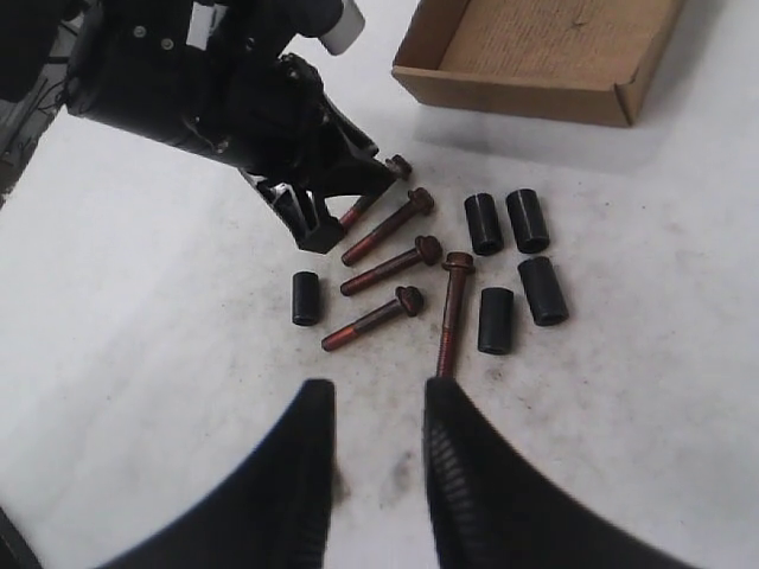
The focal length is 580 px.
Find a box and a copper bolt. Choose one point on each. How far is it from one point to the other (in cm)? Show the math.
Box: pixel (562, 59), depth ≈ 36.8 cm
Copper bolt: pixel (459, 263), depth ≈ 33.3 cm
Difference across the image ≈ 14.5 cm
Depth difference = 36.8 - 33.3 = 3.5 cm
Distance = sqrt(difference across the image^2 + depth difference^2) = sqrt(14.5^2 + 3.5^2) = 14.9 cm
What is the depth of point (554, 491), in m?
0.077
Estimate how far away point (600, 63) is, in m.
0.353
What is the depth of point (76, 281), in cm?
56.1
